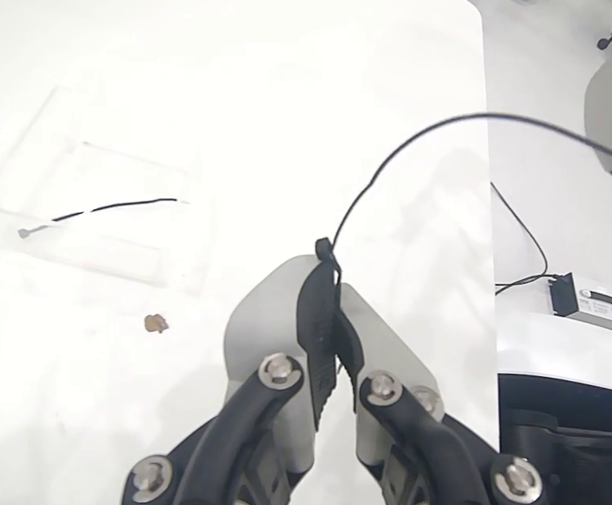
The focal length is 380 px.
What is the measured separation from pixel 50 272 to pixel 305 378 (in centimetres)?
20.6

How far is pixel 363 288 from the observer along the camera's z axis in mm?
280

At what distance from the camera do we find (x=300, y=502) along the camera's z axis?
20.4cm

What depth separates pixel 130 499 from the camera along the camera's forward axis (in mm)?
69

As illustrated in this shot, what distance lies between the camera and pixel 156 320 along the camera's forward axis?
231 mm

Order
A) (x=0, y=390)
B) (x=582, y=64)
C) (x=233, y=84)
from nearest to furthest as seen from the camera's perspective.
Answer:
(x=0, y=390)
(x=233, y=84)
(x=582, y=64)

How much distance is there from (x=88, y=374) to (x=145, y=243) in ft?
0.28

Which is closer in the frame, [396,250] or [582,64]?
[396,250]

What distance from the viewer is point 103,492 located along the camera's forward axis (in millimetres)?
184

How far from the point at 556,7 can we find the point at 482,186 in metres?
2.70

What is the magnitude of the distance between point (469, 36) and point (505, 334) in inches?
18.24

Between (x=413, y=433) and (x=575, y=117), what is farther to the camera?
(x=575, y=117)

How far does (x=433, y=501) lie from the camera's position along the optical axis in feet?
0.20

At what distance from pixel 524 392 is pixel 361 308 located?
2.141 feet

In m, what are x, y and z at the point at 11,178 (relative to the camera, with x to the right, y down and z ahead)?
(-0.187, -0.047, 0.249)

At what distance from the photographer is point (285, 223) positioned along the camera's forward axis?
0.29 metres

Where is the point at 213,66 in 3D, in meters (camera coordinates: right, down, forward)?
(-0.080, -0.161, 0.343)

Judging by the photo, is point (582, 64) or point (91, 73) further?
point (582, 64)

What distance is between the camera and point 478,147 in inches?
15.39

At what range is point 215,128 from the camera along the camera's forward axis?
31.2cm

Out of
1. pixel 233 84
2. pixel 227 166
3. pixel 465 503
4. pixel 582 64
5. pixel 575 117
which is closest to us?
pixel 465 503

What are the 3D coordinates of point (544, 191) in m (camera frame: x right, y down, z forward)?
(0.944, -0.244, 1.455)

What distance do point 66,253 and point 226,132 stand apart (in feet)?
0.49
